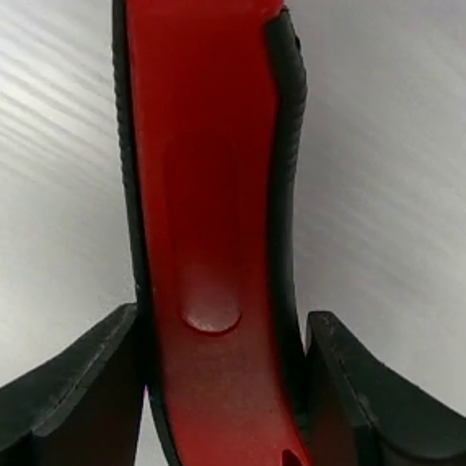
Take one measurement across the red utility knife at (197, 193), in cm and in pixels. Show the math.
Physical size ≈ 3.0 cm
Endpoints: (127, 197), (292, 188)
Apparent size = √((292 − 127)² + (197 − 188)²) = 165 px
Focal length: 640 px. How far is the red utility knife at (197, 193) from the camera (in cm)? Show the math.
Depth = focal length × physical size ÷ apparent size = 640 × 3.0 ÷ 165 = 11.6 cm
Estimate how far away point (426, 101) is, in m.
0.15
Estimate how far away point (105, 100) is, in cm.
14.9
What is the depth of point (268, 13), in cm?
10.0
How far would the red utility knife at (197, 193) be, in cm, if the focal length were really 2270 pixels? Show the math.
Depth = focal length × physical size ÷ apparent size = 2270 × 3.0 ÷ 165 = 41.3 cm
